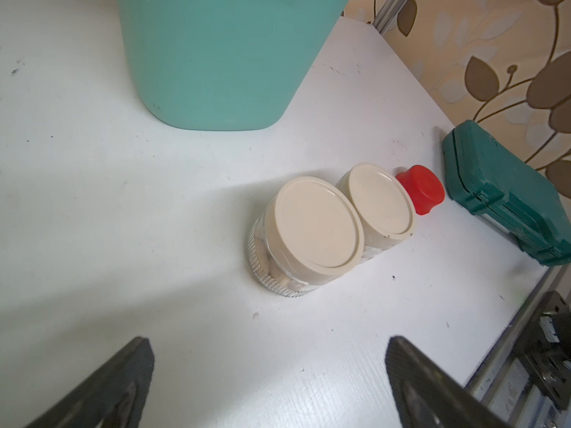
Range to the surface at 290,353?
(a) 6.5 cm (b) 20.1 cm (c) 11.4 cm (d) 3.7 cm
(b)

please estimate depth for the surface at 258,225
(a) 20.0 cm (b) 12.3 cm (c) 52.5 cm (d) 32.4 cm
(a)

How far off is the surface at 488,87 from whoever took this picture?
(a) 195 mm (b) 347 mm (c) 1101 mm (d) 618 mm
(d)

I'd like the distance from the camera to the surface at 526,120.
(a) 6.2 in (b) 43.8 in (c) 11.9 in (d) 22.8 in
(d)

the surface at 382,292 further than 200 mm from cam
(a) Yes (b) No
(a)

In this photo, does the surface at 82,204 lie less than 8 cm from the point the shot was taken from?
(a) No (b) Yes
(a)

